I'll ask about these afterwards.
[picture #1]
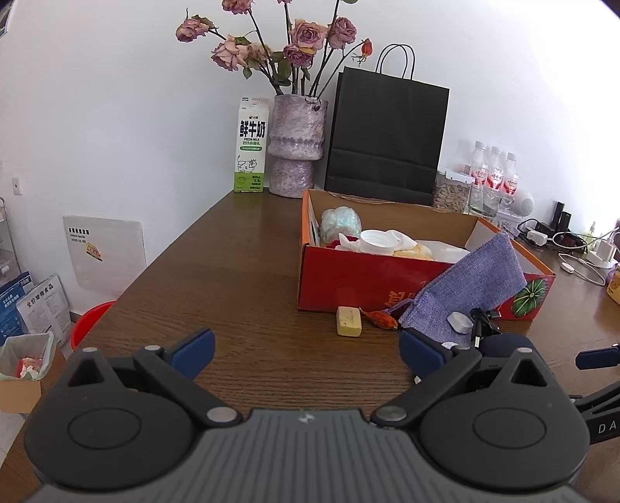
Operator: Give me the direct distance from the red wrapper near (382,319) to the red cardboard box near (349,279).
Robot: 53 mm
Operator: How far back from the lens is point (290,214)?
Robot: 560 mm
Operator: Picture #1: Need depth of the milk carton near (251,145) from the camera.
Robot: 629 mm
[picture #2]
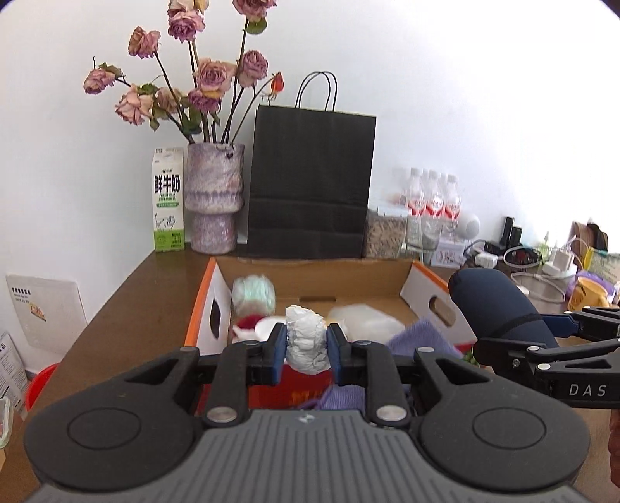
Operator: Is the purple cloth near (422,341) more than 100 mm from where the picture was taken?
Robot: yes
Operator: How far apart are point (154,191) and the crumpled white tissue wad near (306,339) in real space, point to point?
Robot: 562 mm
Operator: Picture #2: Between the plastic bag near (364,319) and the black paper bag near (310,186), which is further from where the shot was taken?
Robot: the black paper bag
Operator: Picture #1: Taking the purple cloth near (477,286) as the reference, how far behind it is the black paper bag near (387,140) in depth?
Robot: 332 mm
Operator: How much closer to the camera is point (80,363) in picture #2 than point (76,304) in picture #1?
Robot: 774 mm
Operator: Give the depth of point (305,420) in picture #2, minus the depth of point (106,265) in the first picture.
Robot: -849 mm
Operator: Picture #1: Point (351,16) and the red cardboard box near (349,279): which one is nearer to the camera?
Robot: the red cardboard box near (349,279)
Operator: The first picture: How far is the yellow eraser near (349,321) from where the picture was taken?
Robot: 260 mm
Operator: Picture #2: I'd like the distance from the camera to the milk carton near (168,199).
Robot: 571 mm
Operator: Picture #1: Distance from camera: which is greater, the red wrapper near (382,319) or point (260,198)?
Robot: point (260,198)
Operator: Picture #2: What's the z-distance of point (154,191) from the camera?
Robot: 553 mm
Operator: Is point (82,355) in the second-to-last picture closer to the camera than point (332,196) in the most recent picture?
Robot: yes
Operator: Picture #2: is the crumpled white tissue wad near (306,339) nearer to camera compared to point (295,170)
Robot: yes
